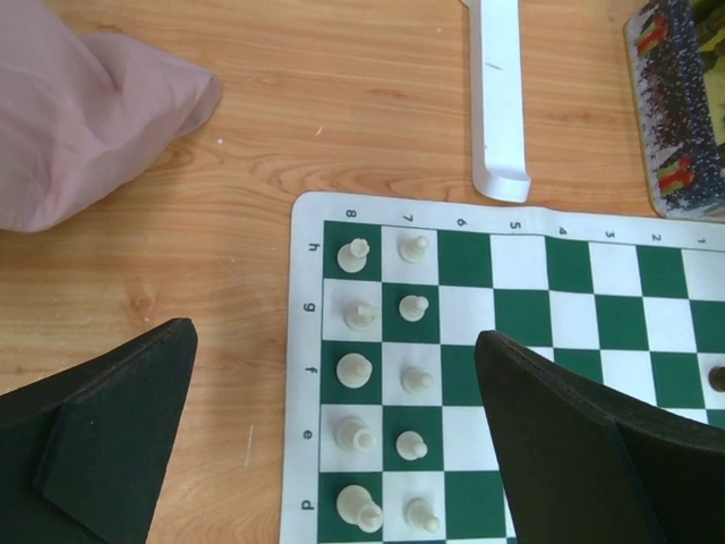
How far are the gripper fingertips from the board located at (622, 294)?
27 cm
